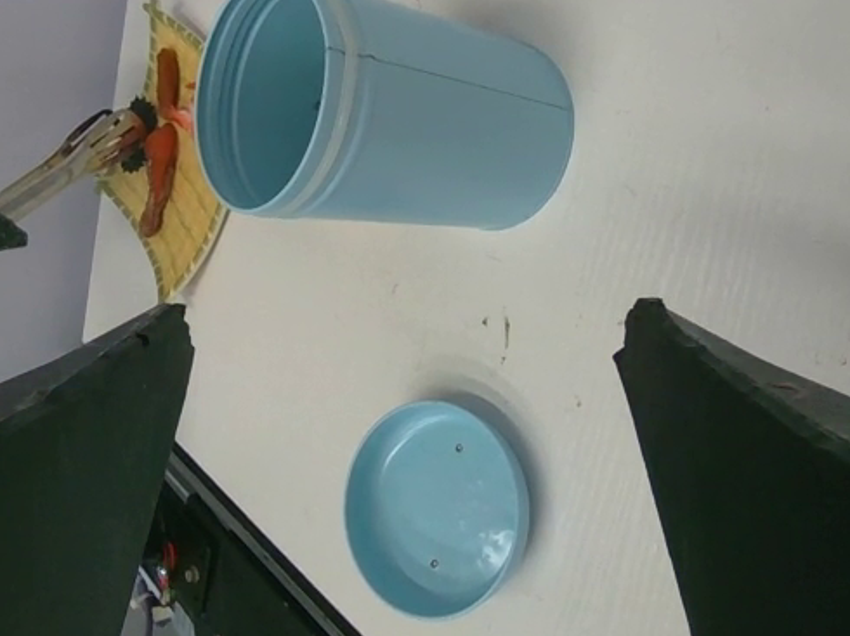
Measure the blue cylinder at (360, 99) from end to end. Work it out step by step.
Actual size ≈ 18.0 cm
Endpoints: (199, 85), (572, 119)
Size in the image = sqrt((572 - 199)^2 + (119 - 85)^2) = 375 px
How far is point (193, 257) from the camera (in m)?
0.652
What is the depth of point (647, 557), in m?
0.338
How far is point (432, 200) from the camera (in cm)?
34.1
